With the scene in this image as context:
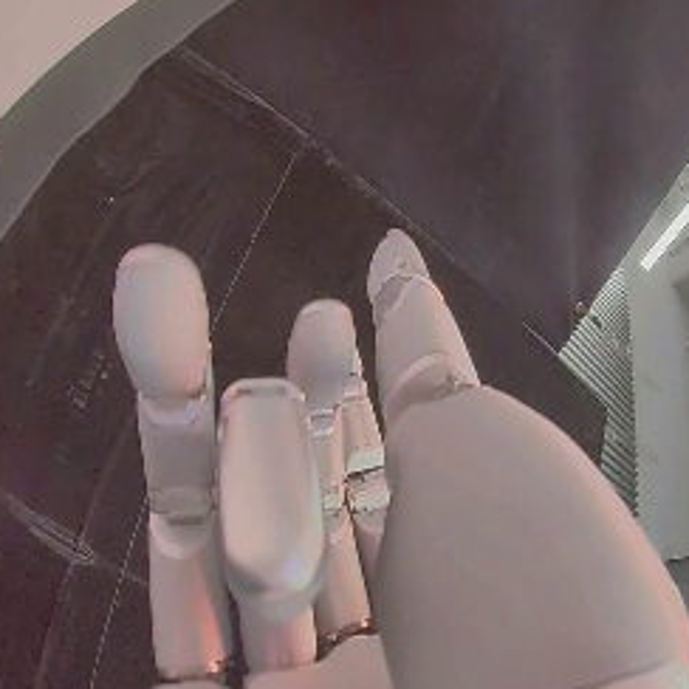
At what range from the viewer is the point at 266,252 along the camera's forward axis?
810 millimetres

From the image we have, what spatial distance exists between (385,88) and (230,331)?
1.760 feet

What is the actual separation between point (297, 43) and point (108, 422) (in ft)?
2.344

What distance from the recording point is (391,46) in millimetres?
751

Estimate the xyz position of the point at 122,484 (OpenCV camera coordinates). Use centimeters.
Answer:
(-40.8, 18.5, 62.4)

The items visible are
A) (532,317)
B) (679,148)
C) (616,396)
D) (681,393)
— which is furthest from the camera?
(681,393)

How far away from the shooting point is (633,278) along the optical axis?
1803 mm

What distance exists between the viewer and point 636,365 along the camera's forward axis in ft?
5.081

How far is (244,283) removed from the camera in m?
0.780

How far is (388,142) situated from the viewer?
2.862 feet

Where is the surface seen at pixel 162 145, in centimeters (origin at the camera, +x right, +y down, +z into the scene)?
(-40.8, -34.7, 77.3)

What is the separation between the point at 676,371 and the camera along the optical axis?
1.774m

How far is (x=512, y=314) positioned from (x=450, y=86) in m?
0.549

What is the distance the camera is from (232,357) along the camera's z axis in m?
0.741

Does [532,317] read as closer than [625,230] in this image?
No

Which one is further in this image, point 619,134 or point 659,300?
point 659,300

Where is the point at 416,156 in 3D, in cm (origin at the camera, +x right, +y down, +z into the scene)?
(16.0, -36.7, 87.9)

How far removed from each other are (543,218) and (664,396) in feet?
5.029

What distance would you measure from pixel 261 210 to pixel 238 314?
7.76 inches

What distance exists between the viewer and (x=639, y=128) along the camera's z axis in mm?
721

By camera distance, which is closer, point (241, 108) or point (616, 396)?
point (241, 108)

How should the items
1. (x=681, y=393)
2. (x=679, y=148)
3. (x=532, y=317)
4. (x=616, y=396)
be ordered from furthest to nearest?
(x=681, y=393), (x=616, y=396), (x=532, y=317), (x=679, y=148)

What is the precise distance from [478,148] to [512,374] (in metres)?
0.494
